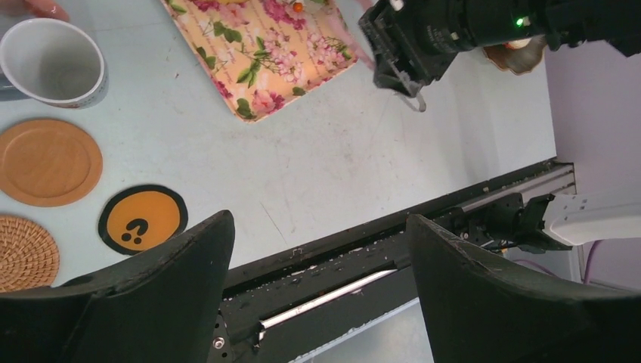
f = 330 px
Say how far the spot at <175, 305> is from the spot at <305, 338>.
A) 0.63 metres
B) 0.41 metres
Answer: B
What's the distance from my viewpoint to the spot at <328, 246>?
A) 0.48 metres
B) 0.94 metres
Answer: A
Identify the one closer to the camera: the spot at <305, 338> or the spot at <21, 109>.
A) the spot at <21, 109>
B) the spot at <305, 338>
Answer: A
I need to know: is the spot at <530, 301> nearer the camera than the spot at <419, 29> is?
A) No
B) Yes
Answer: B
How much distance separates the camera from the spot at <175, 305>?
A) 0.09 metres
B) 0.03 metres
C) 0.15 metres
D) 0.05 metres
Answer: A
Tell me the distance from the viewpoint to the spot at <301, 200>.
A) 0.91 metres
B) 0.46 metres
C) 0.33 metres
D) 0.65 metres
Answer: B
